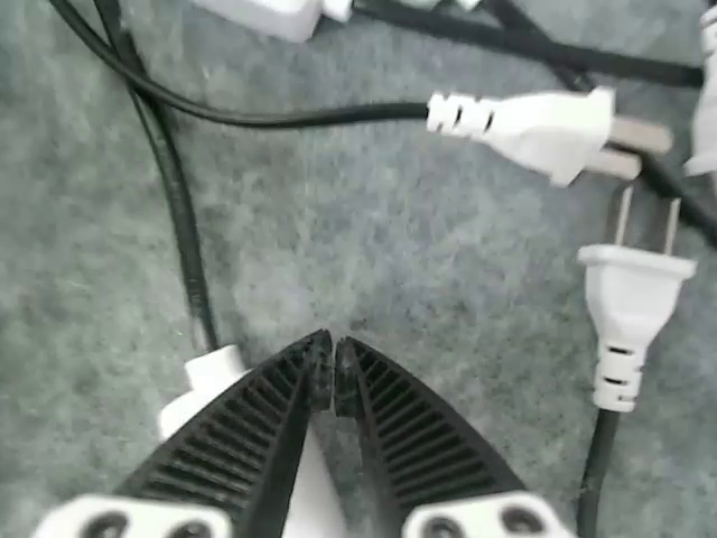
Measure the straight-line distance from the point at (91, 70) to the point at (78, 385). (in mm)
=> Approximately 80 mm.
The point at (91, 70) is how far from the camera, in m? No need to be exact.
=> About 0.13 m.
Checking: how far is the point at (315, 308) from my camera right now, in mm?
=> It's roughly 130 mm from the lens.
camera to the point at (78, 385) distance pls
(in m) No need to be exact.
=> About 0.13 m.
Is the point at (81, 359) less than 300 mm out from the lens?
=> yes
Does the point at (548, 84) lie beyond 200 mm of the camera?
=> no
